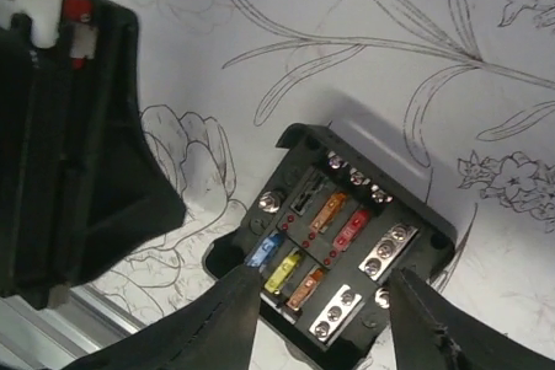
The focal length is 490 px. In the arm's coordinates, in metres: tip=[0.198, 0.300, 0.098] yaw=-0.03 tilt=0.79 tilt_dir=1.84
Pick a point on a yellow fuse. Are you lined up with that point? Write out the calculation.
Yellow fuse: at (287, 266)
Going straight down, the gripper lands at: (361, 242)
Offset right in the image ≈ -0.034 m
Offset up in the image ≈ -0.012 m
Image right, in the arm's axes = (cos(yaw), sin(yaw)) = (cos(-0.03), sin(-0.03)) = (1.000, -0.030)
Image up, in the arm's axes = (-sin(yaw), cos(yaw)) = (0.030, 1.000)
Move = offset right · image right + offset up · image up = -0.034 · (1.000, -0.030) + (-0.012) · (0.030, 1.000) = (-0.034, -0.011) m
Target = tip + move = (0.198, 0.300) + (-0.034, -0.011) = (0.164, 0.289) m
Length of the move = √((-0.034)² + (-0.011)²) = 0.036 m
Lined up (within 0.02 m)? 0.036 ≥ 0.02, so no
